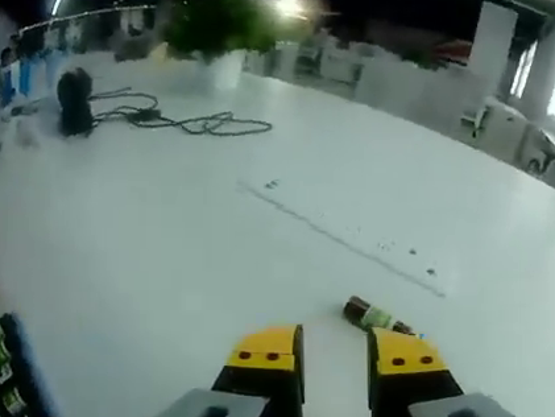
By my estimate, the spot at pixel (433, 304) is 22.7 cm from the camera.
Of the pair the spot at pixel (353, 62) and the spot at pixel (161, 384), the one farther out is the spot at pixel (353, 62).
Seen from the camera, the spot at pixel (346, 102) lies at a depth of 84.2 cm.
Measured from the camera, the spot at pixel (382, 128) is 65.1 cm away.
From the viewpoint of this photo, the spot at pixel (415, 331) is 20.4 cm away.
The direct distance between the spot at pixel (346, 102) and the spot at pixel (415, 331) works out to 79.2 cm.
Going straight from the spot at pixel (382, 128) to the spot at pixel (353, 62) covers 341.5 cm.
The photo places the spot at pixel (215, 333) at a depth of 20.3 cm.
